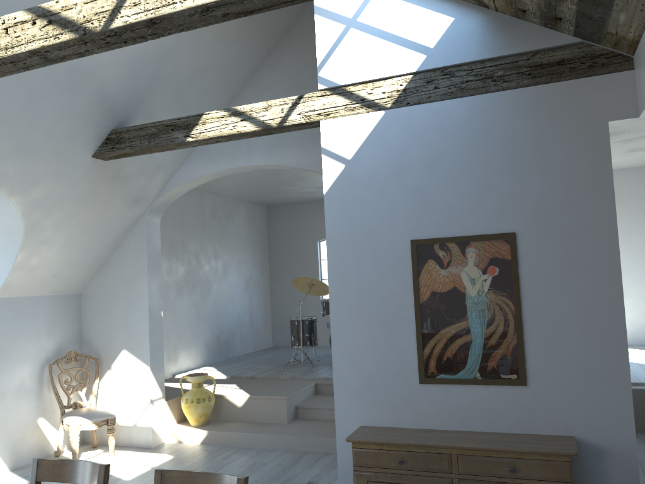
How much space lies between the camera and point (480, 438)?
374cm

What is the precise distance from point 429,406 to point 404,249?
1.15 meters

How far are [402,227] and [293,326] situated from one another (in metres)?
5.11

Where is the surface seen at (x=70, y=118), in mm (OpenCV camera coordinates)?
(-2163, -1058, 4801)

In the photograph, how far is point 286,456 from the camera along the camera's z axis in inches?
231

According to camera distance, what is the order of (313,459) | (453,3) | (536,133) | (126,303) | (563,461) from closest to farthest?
(563,461)
(536,133)
(453,3)
(313,459)
(126,303)

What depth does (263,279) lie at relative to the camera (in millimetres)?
11450

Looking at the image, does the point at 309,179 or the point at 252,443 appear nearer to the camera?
the point at 252,443

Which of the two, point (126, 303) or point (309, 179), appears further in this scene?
point (309, 179)

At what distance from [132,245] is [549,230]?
4.75m

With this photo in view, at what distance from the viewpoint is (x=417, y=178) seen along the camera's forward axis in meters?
4.14

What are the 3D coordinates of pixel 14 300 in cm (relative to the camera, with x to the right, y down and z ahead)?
(-332, 64, 603)

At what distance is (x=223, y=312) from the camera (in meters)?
9.92

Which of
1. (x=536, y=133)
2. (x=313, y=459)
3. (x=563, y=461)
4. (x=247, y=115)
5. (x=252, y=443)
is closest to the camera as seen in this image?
(x=563, y=461)

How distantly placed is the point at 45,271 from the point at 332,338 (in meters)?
3.60

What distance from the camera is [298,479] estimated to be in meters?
5.17

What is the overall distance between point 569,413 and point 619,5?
2.51 metres

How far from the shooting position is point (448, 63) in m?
4.09

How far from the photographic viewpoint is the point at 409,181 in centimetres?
416

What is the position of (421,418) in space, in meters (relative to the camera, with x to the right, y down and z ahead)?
(0.71, 1.28, 4.05)

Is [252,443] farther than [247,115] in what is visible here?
Yes

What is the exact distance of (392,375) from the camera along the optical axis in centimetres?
414

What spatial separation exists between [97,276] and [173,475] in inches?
190
